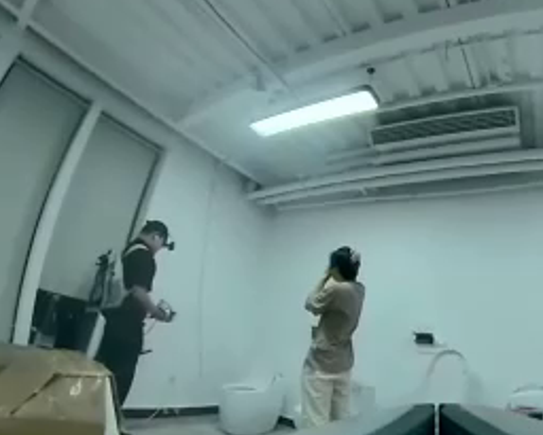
| the surface at 368,88–the surface at 361,217 distance (m) | 1.71 |
| range the surface at 168,223 to the surface at 272,94 (m) | 1.72 |
| less depth (the surface at 387,39 vs the surface at 168,223) | surface at 387,39 |
| viewer distance to the surface at 368,88 (m) | 2.13 |
